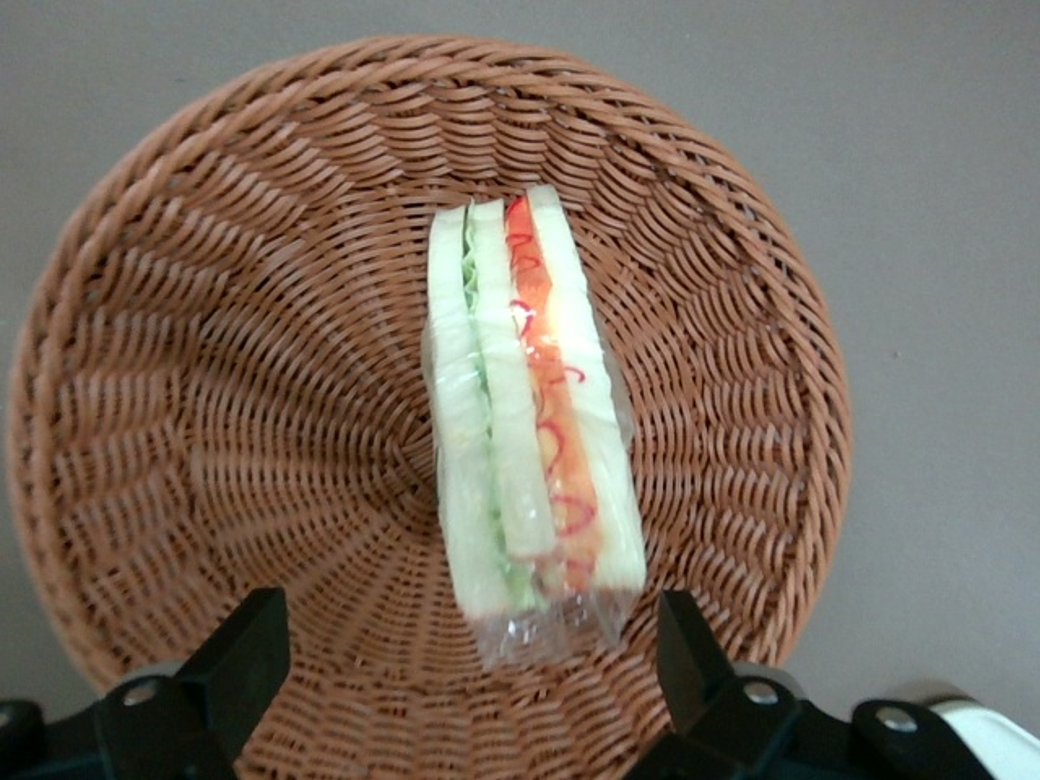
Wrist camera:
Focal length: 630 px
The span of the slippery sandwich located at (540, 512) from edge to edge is 2.0 inches.
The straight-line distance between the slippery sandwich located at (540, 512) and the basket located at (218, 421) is 6.5 inches.
